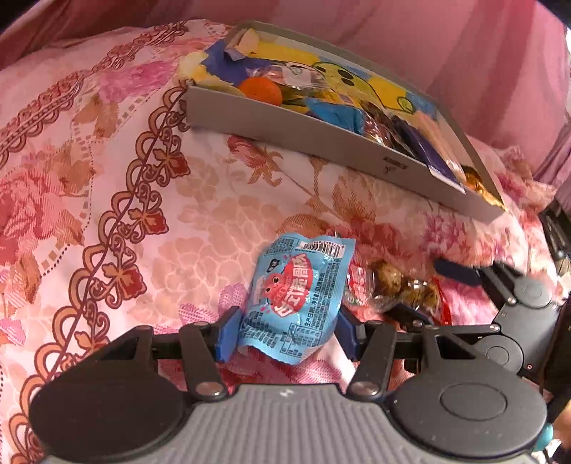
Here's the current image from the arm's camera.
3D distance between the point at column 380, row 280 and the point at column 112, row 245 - 8.0 inches
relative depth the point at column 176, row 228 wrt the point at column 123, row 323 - 1.8 inches
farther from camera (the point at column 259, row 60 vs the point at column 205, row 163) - the point at column 259, row 60
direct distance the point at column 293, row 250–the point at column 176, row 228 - 3.2 inches
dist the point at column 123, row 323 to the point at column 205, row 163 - 5.0 inches
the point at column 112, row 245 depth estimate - 5.7 inches
